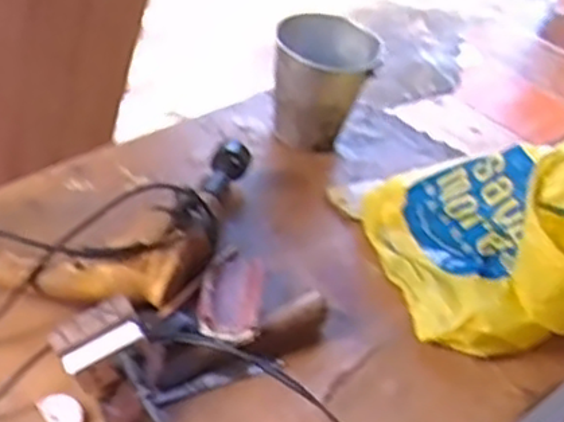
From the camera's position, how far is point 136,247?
0.883 meters

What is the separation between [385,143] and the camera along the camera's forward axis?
1.225 m

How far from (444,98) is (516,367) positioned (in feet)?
5.819

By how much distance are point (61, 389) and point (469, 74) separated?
2287 millimetres

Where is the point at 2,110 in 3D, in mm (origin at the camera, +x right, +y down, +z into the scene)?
(-512, -184, 1473)

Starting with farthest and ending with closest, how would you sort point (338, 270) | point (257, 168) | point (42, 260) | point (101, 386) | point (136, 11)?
1. point (136, 11)
2. point (257, 168)
3. point (338, 270)
4. point (42, 260)
5. point (101, 386)

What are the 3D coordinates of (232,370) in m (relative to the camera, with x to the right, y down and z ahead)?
(-0.052, 0.168, 0.864)

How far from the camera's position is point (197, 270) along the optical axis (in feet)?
3.001

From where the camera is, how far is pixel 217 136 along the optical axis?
1155 millimetres

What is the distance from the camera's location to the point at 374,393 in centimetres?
87.0

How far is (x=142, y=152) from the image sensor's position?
3.687 feet

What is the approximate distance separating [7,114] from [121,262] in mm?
734

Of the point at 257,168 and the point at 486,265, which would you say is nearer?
the point at 486,265

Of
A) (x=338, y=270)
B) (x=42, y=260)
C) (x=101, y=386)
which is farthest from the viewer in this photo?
(x=338, y=270)

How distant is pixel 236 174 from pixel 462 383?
0.374 meters

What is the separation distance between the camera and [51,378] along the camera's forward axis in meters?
0.804

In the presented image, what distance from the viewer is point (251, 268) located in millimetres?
955

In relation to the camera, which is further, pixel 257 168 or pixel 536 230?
pixel 257 168

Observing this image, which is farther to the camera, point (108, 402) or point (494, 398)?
point (494, 398)

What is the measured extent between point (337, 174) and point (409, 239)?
0.186 m

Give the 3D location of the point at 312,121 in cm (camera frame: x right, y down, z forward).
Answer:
(4.1, -12.1, 112.8)

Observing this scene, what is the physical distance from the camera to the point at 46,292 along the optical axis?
0.864 m

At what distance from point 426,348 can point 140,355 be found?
325mm
